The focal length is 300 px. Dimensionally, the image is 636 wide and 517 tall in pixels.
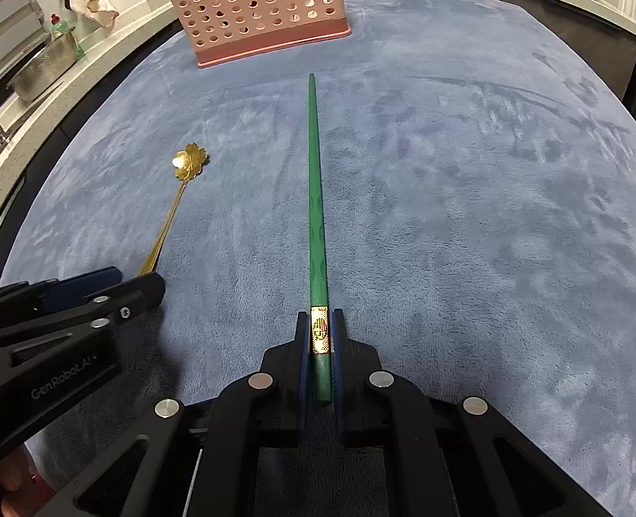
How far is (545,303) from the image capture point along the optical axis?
106 mm

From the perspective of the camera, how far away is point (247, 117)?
0.210 metres

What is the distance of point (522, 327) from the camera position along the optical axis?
0.344ft

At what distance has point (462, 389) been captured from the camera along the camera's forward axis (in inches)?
3.95

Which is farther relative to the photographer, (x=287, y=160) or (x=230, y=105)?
(x=230, y=105)

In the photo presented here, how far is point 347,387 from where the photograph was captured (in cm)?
7.6

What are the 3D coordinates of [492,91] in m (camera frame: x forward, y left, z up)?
(0.180, -0.135, 0.128)

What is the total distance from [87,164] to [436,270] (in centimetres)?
34.6

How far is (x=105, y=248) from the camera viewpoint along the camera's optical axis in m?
0.178

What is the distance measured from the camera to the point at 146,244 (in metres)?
0.169

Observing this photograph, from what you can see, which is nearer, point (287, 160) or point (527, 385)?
point (527, 385)

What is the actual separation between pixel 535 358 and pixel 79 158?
1.451ft

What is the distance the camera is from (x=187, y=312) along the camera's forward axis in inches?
5.55

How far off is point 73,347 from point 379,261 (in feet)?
0.408

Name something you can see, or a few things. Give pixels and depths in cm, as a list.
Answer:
- long green chopstick (314, 192): 15.8 cm
- basket (260, 2): 22.2 cm
- spoon (189, 162): 18.3 cm

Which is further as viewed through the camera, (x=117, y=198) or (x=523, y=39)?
(x=523, y=39)

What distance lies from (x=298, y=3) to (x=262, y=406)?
0.336 m

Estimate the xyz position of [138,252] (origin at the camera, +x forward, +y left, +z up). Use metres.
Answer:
(0.168, 0.113, 0.003)
